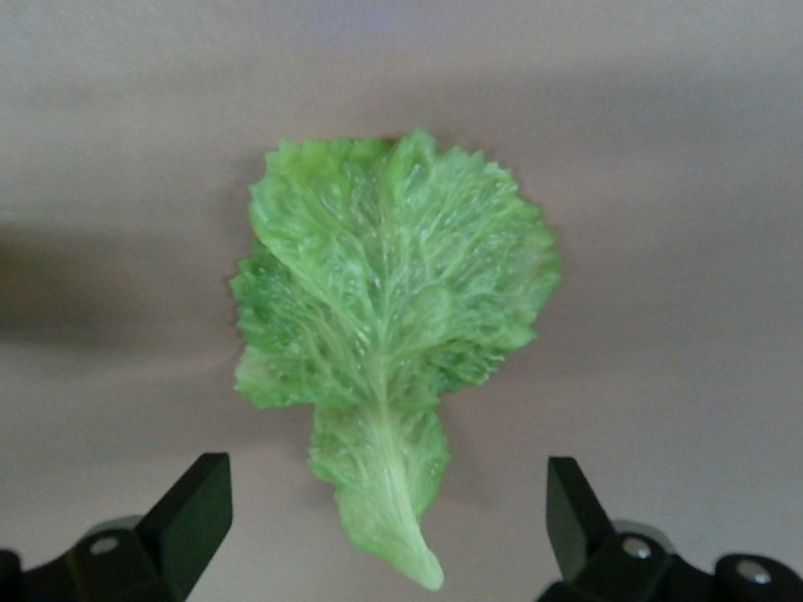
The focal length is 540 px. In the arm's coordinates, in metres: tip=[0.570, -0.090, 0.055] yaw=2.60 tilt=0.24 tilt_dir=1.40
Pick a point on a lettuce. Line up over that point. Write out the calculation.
Lettuce: at (400, 270)
Going straight down, the gripper lands at: (389, 401)
Offset right in the image ≈ 0.006 m
Offset up in the image ≈ 0.049 m
Image right, in the arm's axes = (cos(yaw), sin(yaw)) = (cos(2.60), sin(2.60)) = (-0.857, 0.516)
Image up, in the arm's axes = (-sin(yaw), cos(yaw)) = (-0.516, -0.857)
Move = offset right × image right + offset up × image up = 0.006 × (-0.857, 0.516) + 0.049 × (-0.516, -0.857) = (-0.030, -0.039) m
New position = tip + move = (0.570, -0.090) + (-0.030, -0.039) = (0.540, -0.129) m
Length of the move = √((-0.030)² + (-0.039)²) = 0.049 m
Lined up to begin with (within 0.02 m)? 0.049 ≥ 0.02, so no
